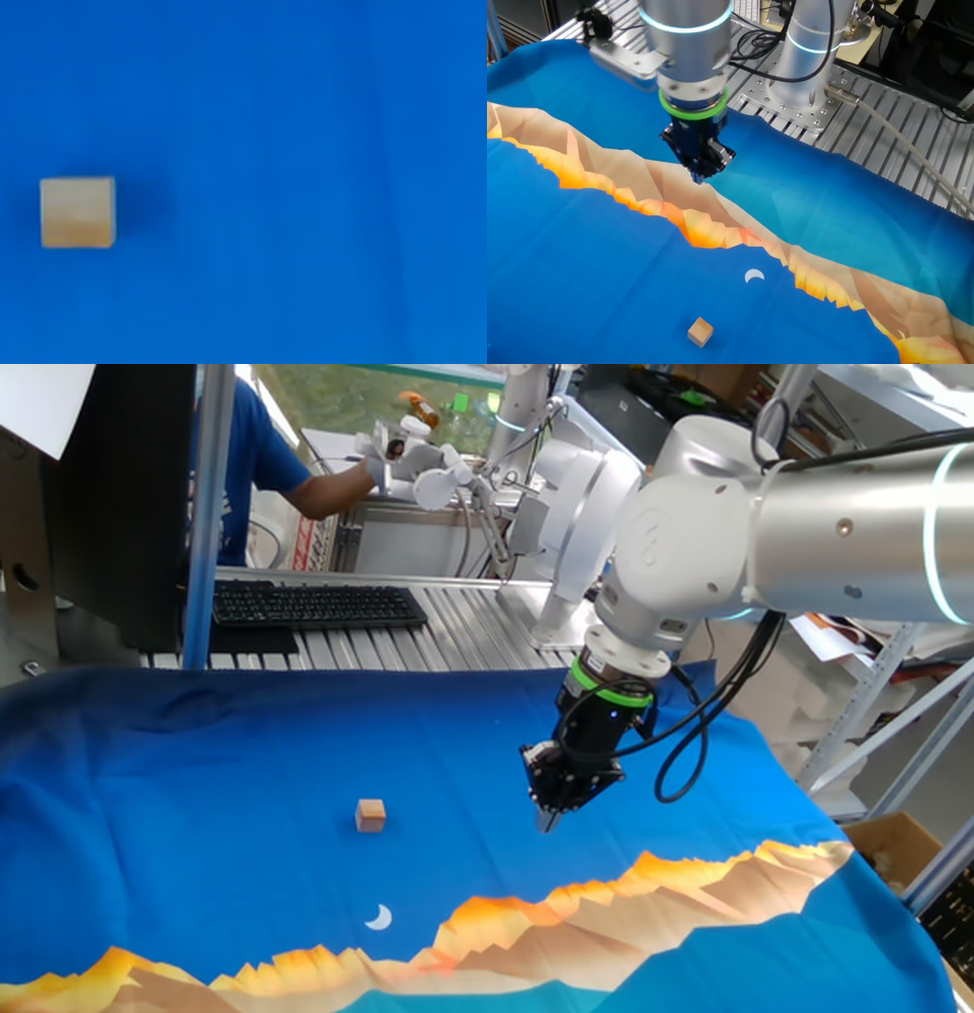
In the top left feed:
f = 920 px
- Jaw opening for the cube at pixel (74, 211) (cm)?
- It measures about 3.3cm.
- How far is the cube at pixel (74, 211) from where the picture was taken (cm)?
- Looks like 41.1cm.
